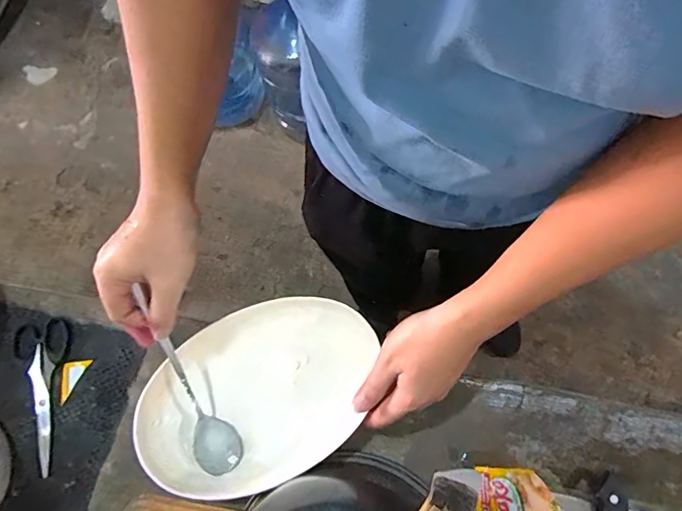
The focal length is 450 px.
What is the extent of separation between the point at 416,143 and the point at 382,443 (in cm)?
29.3

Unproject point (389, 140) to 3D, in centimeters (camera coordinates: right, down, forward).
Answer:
(3.8, -8.8, 34.3)

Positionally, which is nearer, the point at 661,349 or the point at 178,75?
the point at 178,75

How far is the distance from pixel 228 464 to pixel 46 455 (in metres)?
0.19

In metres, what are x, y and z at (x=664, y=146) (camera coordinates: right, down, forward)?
(0.215, -0.073, 0.285)

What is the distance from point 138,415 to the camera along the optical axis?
42.9 cm

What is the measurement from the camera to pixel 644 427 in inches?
16.80

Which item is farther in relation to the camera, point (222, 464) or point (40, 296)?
point (40, 296)

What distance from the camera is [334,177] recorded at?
530 millimetres

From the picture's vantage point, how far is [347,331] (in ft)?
1.52

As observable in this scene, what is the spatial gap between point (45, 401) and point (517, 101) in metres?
0.52

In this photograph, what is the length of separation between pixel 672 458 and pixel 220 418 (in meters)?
0.44

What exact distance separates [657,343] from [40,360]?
144.0 cm

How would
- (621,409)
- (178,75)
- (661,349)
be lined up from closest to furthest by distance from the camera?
(178,75) → (621,409) → (661,349)

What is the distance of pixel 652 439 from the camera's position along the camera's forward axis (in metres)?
0.42

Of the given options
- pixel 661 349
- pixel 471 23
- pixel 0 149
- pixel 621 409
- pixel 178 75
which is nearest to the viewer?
pixel 471 23

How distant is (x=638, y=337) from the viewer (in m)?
1.26

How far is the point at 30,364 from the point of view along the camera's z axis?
0.50 metres

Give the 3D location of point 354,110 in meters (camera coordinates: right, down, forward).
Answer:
(0.011, -0.113, 0.351)

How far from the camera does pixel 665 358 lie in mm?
1211

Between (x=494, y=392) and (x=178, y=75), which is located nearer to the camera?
(x=178, y=75)

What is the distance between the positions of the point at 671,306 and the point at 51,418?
1.50 m

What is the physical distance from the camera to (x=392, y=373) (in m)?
0.38
